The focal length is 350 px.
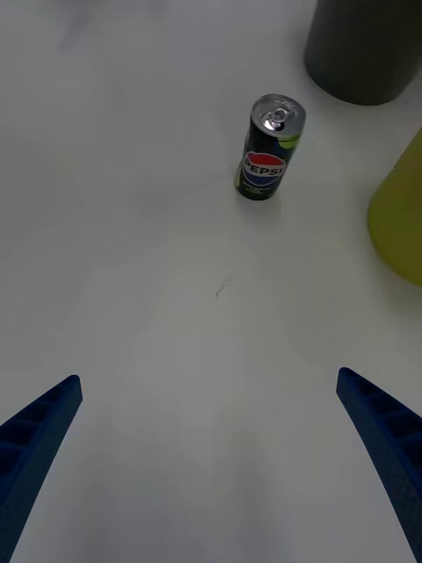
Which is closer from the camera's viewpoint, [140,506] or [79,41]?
[140,506]

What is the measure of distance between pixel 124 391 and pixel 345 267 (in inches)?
10.34

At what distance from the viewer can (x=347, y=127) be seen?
0.457m

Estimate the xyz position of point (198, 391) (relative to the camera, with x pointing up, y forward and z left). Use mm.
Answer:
(-96, 310, 8)

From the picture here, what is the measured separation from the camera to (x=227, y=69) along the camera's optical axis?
0.471m

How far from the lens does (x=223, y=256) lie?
1.193ft

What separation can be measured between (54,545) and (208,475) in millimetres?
124

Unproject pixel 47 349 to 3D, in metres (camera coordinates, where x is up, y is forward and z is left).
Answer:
(-0.057, 0.302, 0.140)

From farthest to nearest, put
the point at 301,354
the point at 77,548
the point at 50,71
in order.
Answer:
the point at 50,71
the point at 301,354
the point at 77,548

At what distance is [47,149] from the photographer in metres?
0.381

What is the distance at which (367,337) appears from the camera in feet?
1.154

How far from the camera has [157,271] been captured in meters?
0.346

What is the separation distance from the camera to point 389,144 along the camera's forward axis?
0.451 meters

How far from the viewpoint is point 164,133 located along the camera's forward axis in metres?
0.413

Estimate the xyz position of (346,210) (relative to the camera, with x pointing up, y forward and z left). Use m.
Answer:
(0.087, 0.407, -0.165)

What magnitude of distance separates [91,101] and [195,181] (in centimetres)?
16.6

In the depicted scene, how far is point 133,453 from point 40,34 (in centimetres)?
51.9

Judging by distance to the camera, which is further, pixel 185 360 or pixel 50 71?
pixel 50 71

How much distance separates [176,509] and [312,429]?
136mm

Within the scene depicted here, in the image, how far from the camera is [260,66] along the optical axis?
48.2 centimetres

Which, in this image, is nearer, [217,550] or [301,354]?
[217,550]

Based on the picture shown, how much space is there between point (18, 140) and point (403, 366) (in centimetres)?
47.5

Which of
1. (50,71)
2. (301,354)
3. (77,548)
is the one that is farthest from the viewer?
(50,71)
